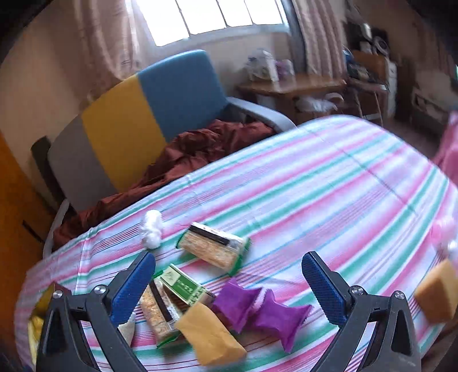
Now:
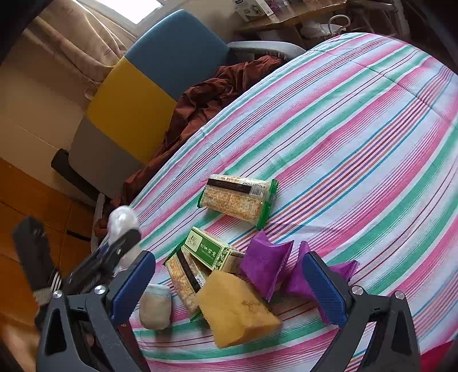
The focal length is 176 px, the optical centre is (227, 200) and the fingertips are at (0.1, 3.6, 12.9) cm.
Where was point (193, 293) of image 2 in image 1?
[164, 321]
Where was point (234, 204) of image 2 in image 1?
[212, 252]
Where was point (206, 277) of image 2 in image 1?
[177, 310]
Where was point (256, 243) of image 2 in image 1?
[231, 286]
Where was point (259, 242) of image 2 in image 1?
[234, 285]
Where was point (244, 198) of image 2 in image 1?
[222, 248]
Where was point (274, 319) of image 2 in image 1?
[243, 348]
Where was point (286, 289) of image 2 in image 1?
[252, 325]
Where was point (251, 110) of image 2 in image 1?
[237, 173]
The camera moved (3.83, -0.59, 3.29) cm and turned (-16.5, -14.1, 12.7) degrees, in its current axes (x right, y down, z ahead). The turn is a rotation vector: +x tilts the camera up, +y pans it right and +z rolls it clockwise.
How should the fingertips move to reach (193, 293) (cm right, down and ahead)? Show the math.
Match in image 1: (164, 321)
Lens distortion: too large to triangulate
Depth ≈ 18.3 cm
Right of the camera ≈ -4.0 cm
Down from the camera ≈ 10.8 cm
From the fingertips = (right, down, depth) − fingertips = (-4.0, 10.8, 18.3) − (0.1, 3.6, 12.9) = (-4.1, 7.2, 5.4) cm
Is that point where the fingertips would close? no
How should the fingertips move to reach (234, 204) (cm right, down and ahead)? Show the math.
Match in image 1: (212, 252)
Lens distortion: small
With the camera's turn undone = (212, 252) rotated by (16.5, 14.1, -12.7) degrees = (261, 198)
Parallax in x = 261 − 234 = 27 px
Pixels from centre = 261 − 227 = 34 px
Depth = (focal length × move right − pixels from centre × move ahead) / parallax = (176 × 3.83 − 34 × 3.29) / 27 = (674.08 − 111.86) / 27 = 562.22 / 27 = 20.8 cm
Right of the camera = (x − centre x) × depth / focal length = (234 − 227) × 20.8 / 176 = 0.8 cm
Down from the camera = (y − centre y) × depth / focal length = (204 − 200) × 20.8 / 176 = 0.5 cm
From the fingertips = (right, down, depth) − fingertips = (0.8, 0.5, 20.8) − (0.1, 3.6, 12.9) = (0.7, -3.1, 7.9) cm
Is that point where the fingertips would close? no
